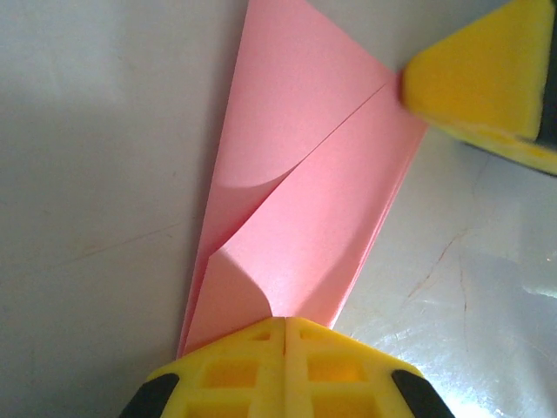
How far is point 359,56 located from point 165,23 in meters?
0.056

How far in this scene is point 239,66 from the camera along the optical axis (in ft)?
0.261

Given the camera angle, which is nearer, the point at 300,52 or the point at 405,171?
the point at 300,52

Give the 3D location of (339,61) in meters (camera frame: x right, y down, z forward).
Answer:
(0.017, -0.041, 0.096)

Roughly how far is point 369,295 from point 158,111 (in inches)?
3.40

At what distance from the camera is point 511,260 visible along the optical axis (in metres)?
0.173

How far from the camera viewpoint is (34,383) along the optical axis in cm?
6.4

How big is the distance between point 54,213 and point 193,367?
0.039 meters

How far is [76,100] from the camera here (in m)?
0.063

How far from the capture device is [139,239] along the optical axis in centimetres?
7.2

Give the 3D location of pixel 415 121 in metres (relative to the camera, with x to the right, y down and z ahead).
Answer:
(0.047, -0.030, 0.117)

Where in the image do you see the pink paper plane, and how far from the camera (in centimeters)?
(305,200), 9.5 centimeters

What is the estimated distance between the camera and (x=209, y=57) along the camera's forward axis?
7.5cm

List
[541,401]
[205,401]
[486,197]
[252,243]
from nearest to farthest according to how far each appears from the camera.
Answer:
[205,401] < [252,243] < [486,197] < [541,401]

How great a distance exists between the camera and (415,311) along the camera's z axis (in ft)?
0.430

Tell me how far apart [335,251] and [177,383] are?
5.9 centimetres

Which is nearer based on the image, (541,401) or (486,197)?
(486,197)

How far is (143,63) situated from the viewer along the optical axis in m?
0.068
